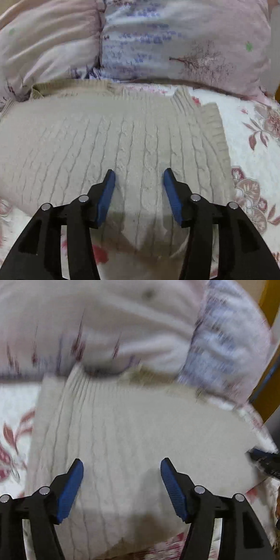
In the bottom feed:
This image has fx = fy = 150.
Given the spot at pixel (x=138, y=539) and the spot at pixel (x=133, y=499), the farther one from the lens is the spot at pixel (x=133, y=499).
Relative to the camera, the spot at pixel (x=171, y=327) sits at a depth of 22.7 cm.
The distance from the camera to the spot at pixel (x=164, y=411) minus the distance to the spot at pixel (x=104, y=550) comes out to 15.5 cm.
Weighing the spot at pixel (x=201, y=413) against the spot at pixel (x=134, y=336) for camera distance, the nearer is the spot at pixel (x=134, y=336).
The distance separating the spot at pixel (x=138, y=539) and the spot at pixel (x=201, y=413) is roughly 24.7 cm.
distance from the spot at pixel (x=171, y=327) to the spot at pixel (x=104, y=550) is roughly 32.1 cm
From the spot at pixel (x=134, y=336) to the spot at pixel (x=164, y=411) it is 12.8 cm.
